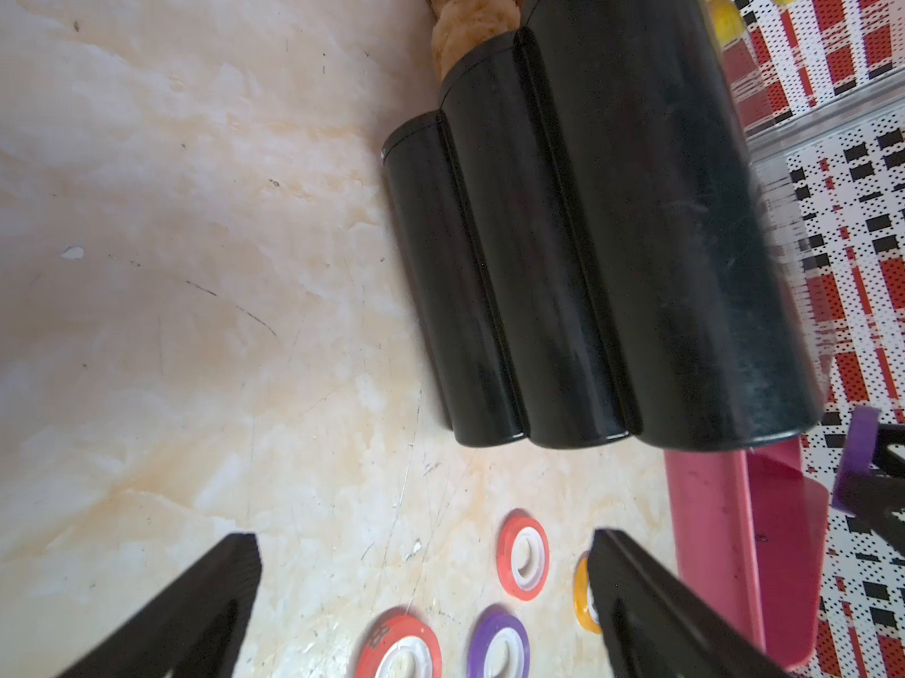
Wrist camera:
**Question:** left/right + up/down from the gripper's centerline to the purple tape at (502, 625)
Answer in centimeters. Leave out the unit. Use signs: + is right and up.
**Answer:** 5.5, -19.1

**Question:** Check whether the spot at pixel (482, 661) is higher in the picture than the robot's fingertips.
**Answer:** no

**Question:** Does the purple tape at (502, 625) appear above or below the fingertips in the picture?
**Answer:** below

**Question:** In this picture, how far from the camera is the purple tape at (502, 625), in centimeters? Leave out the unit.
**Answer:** 25.6

